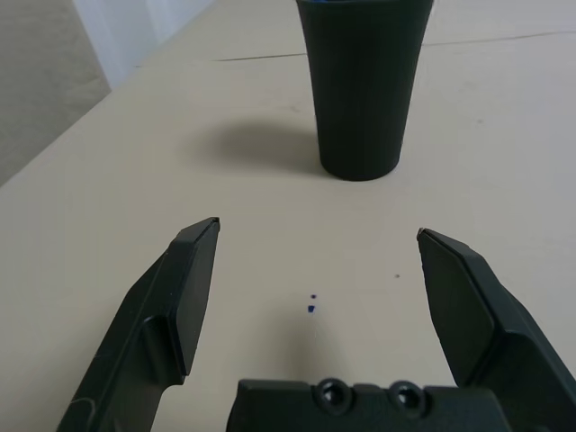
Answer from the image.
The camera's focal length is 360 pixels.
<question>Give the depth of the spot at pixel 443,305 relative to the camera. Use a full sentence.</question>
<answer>The distance from the camera to the spot at pixel 443,305 is 106 millimetres.</answer>
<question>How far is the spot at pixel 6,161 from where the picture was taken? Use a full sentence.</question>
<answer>The camera sees the spot at pixel 6,161 at a depth of 706 millimetres.</answer>
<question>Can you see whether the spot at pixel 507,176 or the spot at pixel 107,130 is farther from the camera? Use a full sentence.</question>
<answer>Between the spot at pixel 507,176 and the spot at pixel 107,130, the greater distance from the camera belongs to the spot at pixel 107,130.</answer>
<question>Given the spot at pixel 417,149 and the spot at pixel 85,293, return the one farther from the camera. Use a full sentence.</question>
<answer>For the spot at pixel 417,149 versus the spot at pixel 85,293, the deeper object is the spot at pixel 417,149.</answer>
